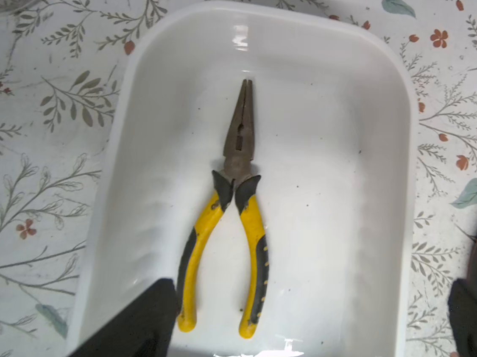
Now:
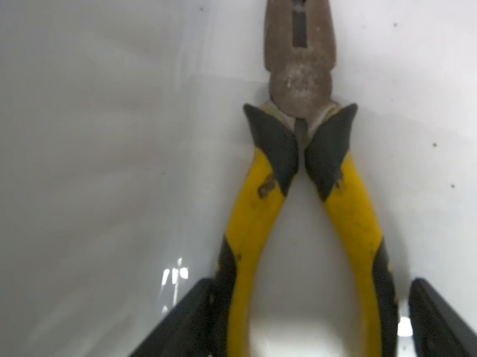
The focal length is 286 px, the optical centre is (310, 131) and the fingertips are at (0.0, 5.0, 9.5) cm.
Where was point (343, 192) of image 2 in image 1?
[247, 211]
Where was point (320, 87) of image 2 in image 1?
[245, 166]
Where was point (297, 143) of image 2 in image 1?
[232, 189]
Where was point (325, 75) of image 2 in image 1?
[248, 162]
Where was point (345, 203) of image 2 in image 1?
[248, 217]
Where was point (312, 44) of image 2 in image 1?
[244, 149]
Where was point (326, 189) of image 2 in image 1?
[241, 209]
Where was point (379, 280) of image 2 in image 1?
[259, 254]
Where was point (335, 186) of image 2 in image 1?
[244, 209]
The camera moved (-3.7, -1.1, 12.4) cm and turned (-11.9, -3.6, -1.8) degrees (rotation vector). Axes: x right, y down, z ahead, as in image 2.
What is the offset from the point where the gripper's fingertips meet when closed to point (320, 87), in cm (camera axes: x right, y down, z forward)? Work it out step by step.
Same point in image 1: (245, 166)
Lens distortion: small
Corrected for the turn = (245, 166) rotated by (11.9, 3.6, 1.8) degrees = (264, 105)
Parallax in x = 264 − 320 = -56 px
Pixels from centre = 264 − 310 = -46 px
Depth = (focal length × move right − pixels from centre × move ahead) / parallax = (286 × (-3.7) − (-46) × 12.4) / (-56) = (-1058.2 − (-570.4)) / (-56) = -487.8 / (-56) = 8.7 cm
Right of the camera = (x − centre x) × depth / focal length = (320 − 310) × 8.7 / 286 = 0.3 cm
Down from the camera = (y − centre y) × depth / focal length = (87 − 131) × 8.7 / 286 = -1.3 cm
From the fingertips = (right, down, depth) − fingertips = (0.3, -1.3, 8.7) − (0.0, 5.0, 9.5) = (0.3, -6.3, -0.8) cm
Would closing now pinch that exact spot? no
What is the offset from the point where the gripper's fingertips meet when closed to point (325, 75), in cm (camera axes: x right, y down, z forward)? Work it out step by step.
Same point in image 1: (248, 162)
Lens distortion: small
Corrected for the turn = (248, 162) rotated by (11.9, 3.6, 1.8) degrees = (267, 101)
Parallax in x = 267 − 325 = -58 px
Pixels from centre = 267 − 310 = -43 px
Depth = (focal length × move right − pixels from centre × move ahead) / parallax = (286 × (-3.7) − (-43) × 12.4) / (-58) = (-1058.2 − (-533.2)) / (-58) = -525 / (-58) = 9.1 cm
Right of the camera = (x − centre x) × depth / focal length = (325 − 310) × 9.1 / 286 = 0.5 cm
Down from the camera = (y − centre y) × depth / focal length = (75 − 131) × 9.1 / 286 = -1.8 cm
From the fingertips = (right, down, depth) − fingertips = (0.5, -1.8, 9.1) − (0.0, 5.0, 9.5) = (0.5, -6.8, -0.4) cm
Would closing now pinch that exact spot? no
